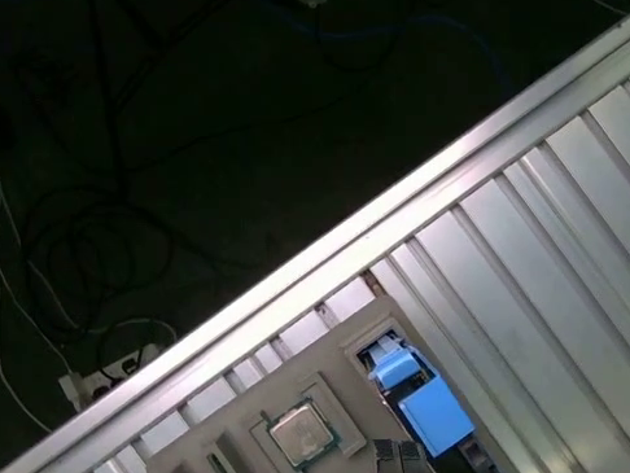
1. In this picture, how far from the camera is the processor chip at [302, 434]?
34.1 cm
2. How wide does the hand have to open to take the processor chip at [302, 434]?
3.5 cm
